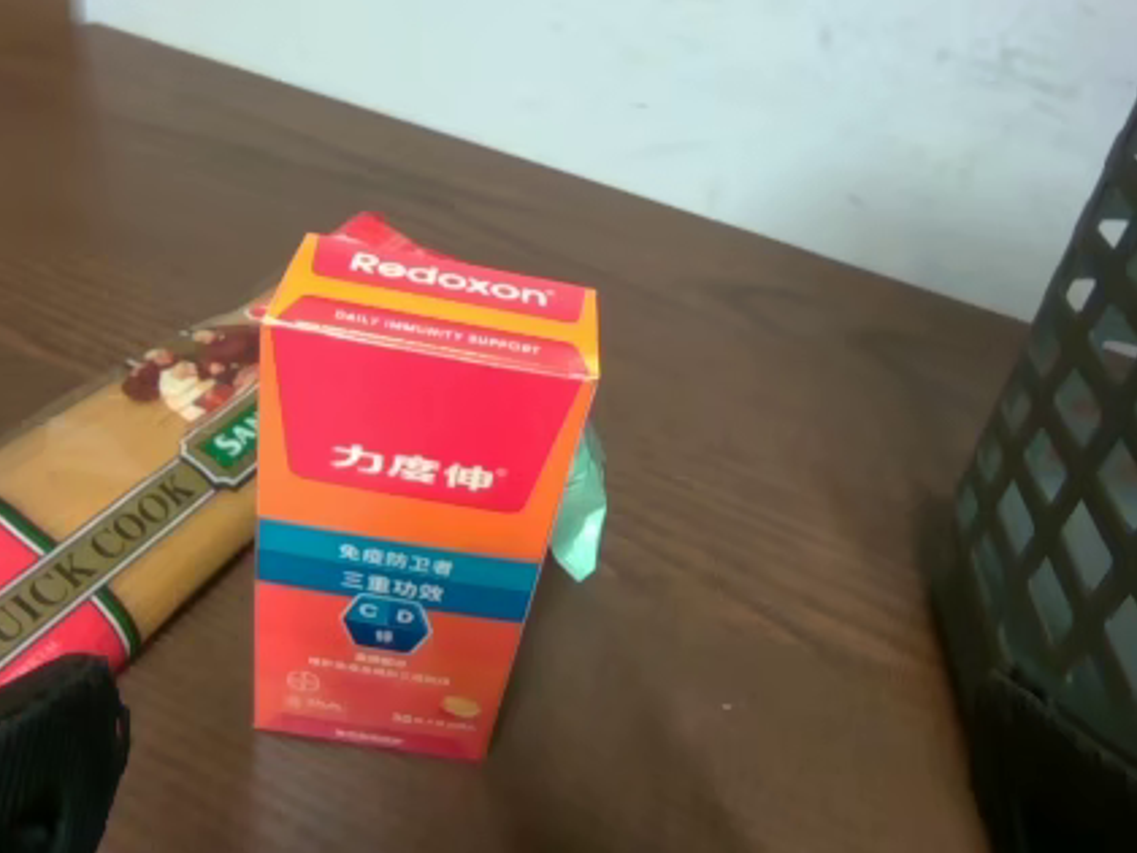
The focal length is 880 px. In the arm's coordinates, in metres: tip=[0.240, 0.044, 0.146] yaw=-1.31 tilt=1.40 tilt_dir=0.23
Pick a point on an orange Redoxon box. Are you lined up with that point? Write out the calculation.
Orange Redoxon box: pixel (429, 369)
Spot straight below the gripper: below the picture
Offset right in the picture ~ -0.020 m
Offset up in the picture ~ 0.089 m
Picture right, in the arm's axes = (cos(yaw), sin(yaw)) = (cos(-1.31), sin(-1.31)) = (0.258, -0.966)
Picture up, in the arm's axes = (-sin(yaw), cos(yaw)) = (0.966, 0.258)
Move = offset right * picture right + offset up * picture up = -0.020 * (0.258, -0.966) + 0.089 * (0.966, 0.258) = (0.081, 0.042) m
Goal = tip + move = (0.240, 0.044) + (0.081, 0.042) = (0.321, 0.086) m
Length of the move = sqrt(0.081**2 + 0.042**2) = 0.091 m
Lined up (within 0.02 m)? 0.091 >= 0.02, so no
